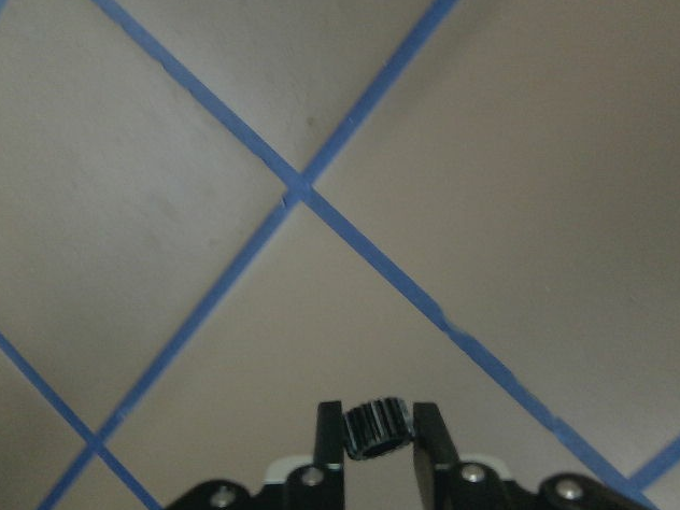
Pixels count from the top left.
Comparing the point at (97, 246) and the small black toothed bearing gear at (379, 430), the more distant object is the point at (97, 246).
